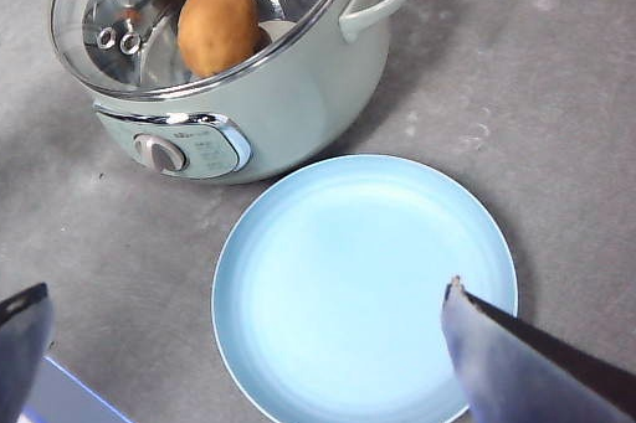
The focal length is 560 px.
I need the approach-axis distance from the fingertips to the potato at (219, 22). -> approximately 0.327 metres
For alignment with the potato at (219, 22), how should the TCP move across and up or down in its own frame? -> left: 0.022 metres / up: 0.037 metres
